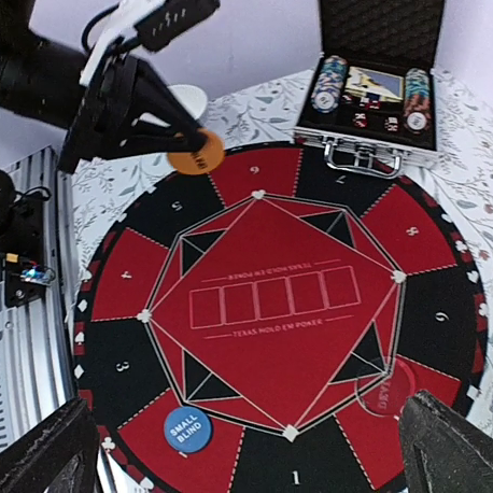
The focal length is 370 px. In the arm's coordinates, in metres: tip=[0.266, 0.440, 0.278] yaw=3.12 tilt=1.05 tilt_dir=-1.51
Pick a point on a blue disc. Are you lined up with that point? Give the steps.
Blue disc: at (188, 428)
Going straight down, the gripper lands at: (287, 442)
Gap right in the picture ≈ -0.095 m
Gap up in the picture ≈ 0.015 m
Picture right, in the arm's axes = (cos(yaw), sin(yaw)) = (cos(3.12), sin(3.12)) = (-1.000, 0.022)
Picture up, in the arm's axes = (-sin(yaw), cos(yaw)) = (-0.022, -1.000)
Move = gap right · picture right + gap up · picture up = -0.095 · (-1.000, 0.022) + 0.015 · (-0.022, -1.000) = (0.095, -0.017) m
Goal = tip + move = (0.266, 0.440) + (0.095, -0.017) = (0.361, 0.423) m
Distance to move = √(0.095² + (-0.017)²) = 0.097 m
Lined up (within 0.02 m)? 0.097 ≥ 0.02, so no
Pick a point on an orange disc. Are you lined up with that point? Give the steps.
Orange disc: at (202, 162)
Going straight down, the gripper lands at: (287, 442)
Gap right in the picture ≈ -0.046 m
Gap up in the picture ≈ 0.203 m
Picture right, in the arm's axes = (cos(yaw), sin(yaw)) = (cos(3.12), sin(3.12)) = (-1.000, 0.022)
Picture up, in the arm's axes = (-sin(yaw), cos(yaw)) = (-0.022, -1.000)
Move = gap right · picture right + gap up · picture up = -0.046 · (-1.000, 0.022) + 0.203 · (-0.022, -1.000) = (0.042, -0.204) m
Goal = tip + move = (0.266, 0.440) + (0.042, -0.204) = (0.308, 0.236) m
Distance to move = √(0.042² + (-0.204)²) = 0.208 m
Lined up (within 0.02 m)? 0.208 ≥ 0.02, so no
